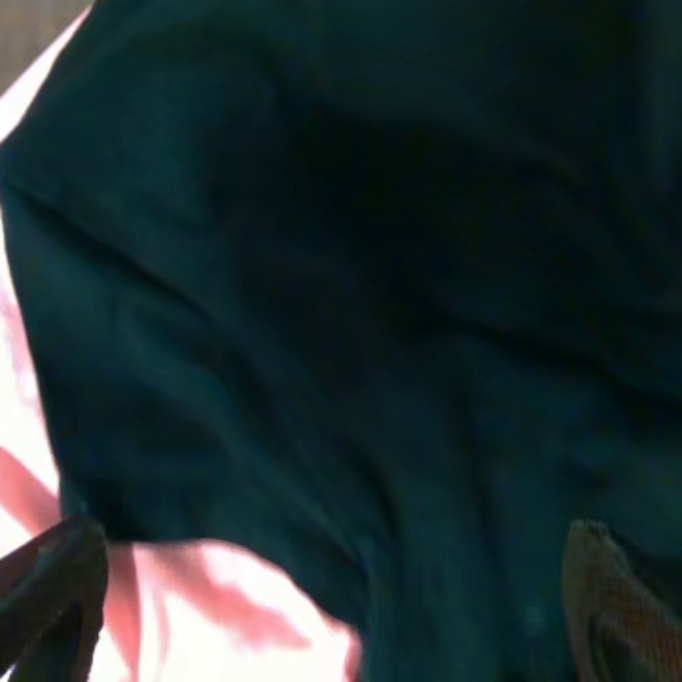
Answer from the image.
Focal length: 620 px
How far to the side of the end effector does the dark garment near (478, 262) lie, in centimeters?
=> right: 3.9
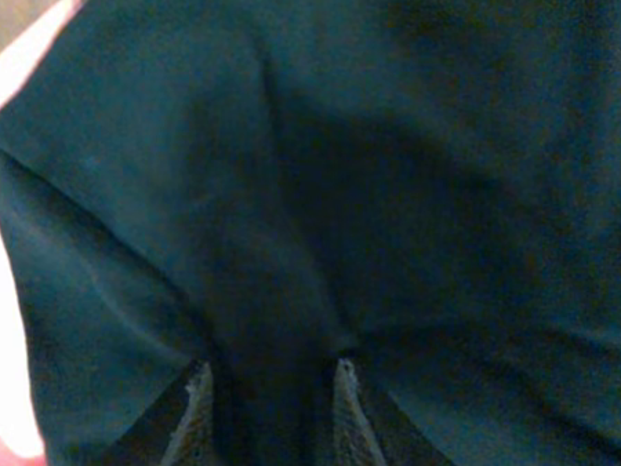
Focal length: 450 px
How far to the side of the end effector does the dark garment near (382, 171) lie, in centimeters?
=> right: 3.1
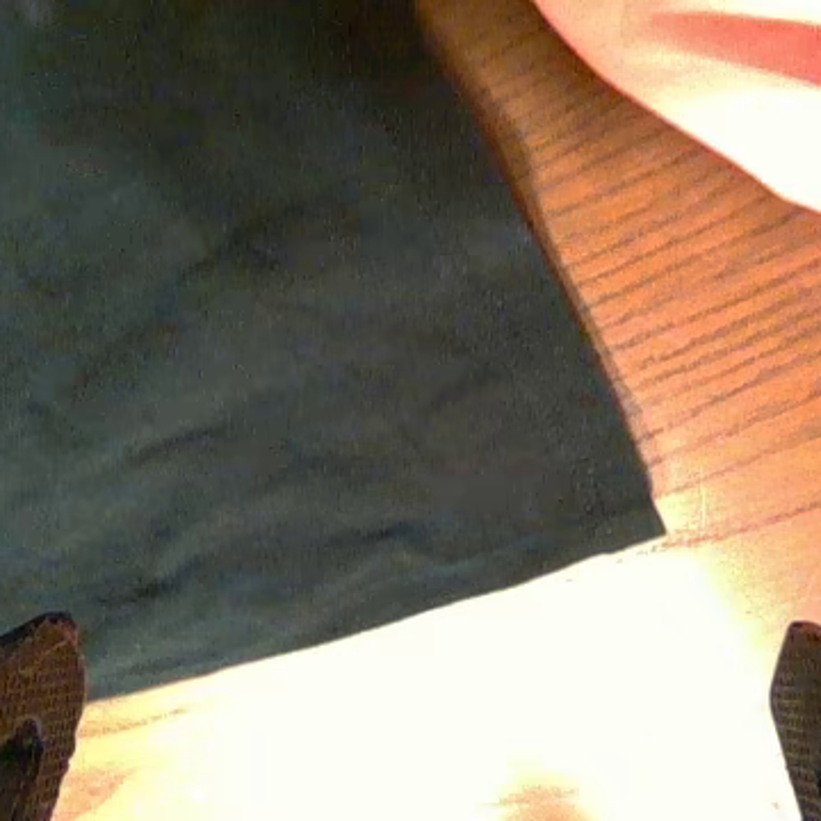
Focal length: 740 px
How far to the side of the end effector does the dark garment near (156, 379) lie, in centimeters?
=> left: 6.1
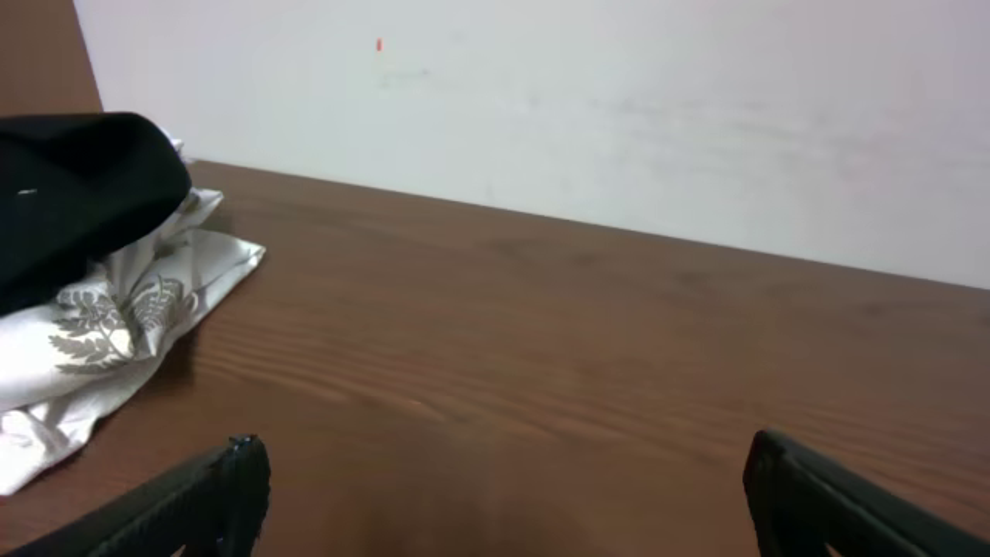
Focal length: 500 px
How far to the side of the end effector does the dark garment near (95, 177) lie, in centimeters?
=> left: 23.0
